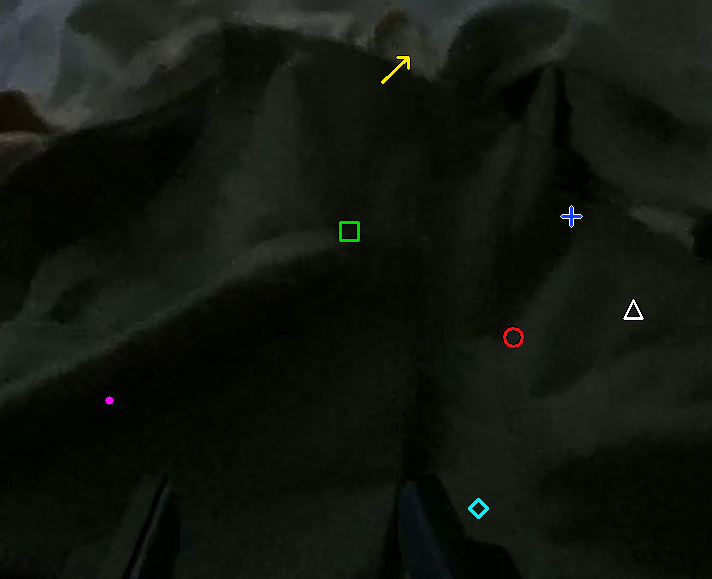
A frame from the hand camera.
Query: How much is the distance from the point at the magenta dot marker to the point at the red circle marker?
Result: 14.6 centimeters.
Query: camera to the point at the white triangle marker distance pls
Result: 22.9 centimeters.
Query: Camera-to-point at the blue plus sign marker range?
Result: 25.4 centimeters.
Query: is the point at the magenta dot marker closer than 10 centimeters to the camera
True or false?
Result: False.
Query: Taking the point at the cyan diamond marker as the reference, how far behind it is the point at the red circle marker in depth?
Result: 4.3 centimeters.
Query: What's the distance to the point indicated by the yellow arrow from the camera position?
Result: 28.8 centimeters.
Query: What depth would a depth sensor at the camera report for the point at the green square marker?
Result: 23.0 centimeters.
